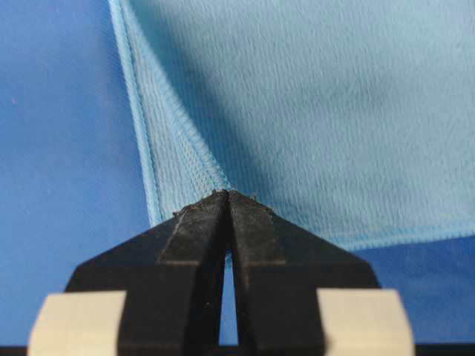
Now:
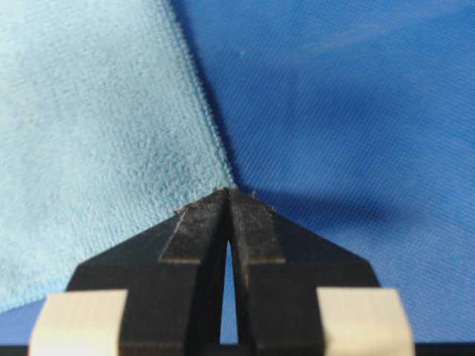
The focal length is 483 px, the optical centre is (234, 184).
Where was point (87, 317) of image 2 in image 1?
on the gripper
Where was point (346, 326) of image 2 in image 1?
on the gripper
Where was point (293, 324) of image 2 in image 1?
on the gripper
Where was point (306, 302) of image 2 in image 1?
on the gripper
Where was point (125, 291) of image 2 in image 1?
on the gripper
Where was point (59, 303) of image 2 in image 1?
on the gripper
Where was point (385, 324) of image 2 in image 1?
on the gripper
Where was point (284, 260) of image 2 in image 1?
on the gripper
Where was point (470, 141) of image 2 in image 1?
out of view
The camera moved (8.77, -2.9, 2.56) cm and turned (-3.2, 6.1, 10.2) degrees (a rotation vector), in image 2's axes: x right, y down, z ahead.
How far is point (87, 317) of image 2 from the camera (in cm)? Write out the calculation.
In image 1: it moves with the camera, so can't triangulate
Depth: about 7.1 cm
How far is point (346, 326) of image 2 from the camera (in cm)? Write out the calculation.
In image 1: it moves with the camera, so can't triangulate
Depth: about 7.1 cm
